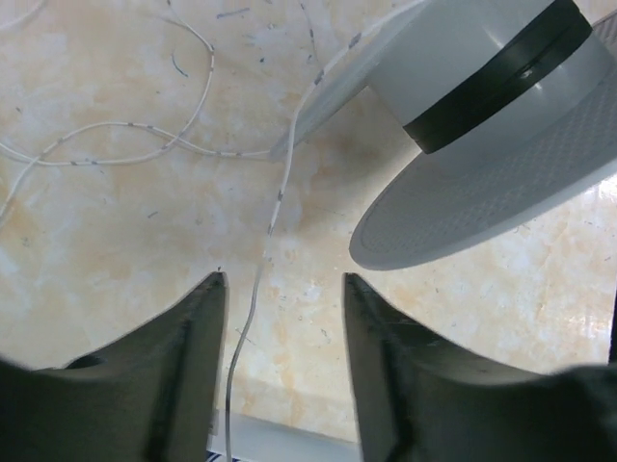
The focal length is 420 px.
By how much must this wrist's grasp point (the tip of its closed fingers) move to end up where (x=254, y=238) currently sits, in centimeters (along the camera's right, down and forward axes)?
(-3.0, -1.4, 14.0)

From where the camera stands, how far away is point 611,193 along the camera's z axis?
0.34 meters

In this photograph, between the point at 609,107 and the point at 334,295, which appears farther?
the point at 334,295

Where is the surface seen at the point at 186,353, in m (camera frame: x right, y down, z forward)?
(-0.026, 0.026, 0.088)

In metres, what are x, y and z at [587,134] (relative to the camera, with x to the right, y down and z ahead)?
(0.085, -0.029, 0.131)

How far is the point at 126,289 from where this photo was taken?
272mm

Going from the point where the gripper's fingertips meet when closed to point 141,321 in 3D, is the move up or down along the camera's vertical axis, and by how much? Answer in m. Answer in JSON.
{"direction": "down", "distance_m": 0.042}

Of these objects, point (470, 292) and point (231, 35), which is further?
point (470, 292)

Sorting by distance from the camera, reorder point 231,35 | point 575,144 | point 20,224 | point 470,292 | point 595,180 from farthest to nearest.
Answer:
point 470,292, point 231,35, point 20,224, point 575,144, point 595,180

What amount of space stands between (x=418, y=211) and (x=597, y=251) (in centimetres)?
24.6

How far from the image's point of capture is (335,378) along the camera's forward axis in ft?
0.98

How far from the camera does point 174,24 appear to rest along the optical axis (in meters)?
0.28

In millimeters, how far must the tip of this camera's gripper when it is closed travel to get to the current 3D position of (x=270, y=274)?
143

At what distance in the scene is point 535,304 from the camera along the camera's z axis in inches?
12.94

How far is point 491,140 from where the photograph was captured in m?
0.17

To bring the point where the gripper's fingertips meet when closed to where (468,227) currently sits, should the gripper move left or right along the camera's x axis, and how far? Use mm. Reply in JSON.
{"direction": "right", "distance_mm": 60}

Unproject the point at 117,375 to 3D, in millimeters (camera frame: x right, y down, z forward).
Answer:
(-28, 21, 59)

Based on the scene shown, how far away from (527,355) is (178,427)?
1.034ft

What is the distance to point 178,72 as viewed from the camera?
28.2 centimetres

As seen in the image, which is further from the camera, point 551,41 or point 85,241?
point 85,241

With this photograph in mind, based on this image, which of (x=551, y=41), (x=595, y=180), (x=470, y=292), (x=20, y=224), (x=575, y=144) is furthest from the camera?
(x=470, y=292)

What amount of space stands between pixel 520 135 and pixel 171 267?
217mm

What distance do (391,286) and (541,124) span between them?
17.1 cm

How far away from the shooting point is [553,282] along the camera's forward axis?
33.2 cm

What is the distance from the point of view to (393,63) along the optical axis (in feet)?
0.56

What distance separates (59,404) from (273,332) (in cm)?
25.0

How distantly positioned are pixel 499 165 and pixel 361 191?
14.9 centimetres
